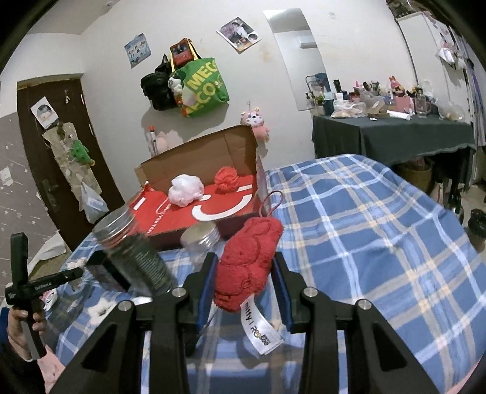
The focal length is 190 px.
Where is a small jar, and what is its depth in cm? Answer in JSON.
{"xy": [130, 252], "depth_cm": 17.3}
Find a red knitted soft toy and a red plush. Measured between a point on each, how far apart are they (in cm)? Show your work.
Red knitted soft toy: pixel (245, 263), depth ≈ 10.6 cm
Red plush: pixel (227, 181), depth ≈ 43.7 cm
Difference in the image plane ≈ 10.8 cm
Depth difference = 43.7 - 10.6 = 33.1 cm
Straight-line distance = √(difference in the image plane² + depth difference²) = √(10.8² + 33.1²) = 34.8 cm
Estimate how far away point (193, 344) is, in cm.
14.5
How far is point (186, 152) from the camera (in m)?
0.479
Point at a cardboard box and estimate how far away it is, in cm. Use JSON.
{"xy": [231, 147], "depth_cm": 46.4}
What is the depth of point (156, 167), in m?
0.504
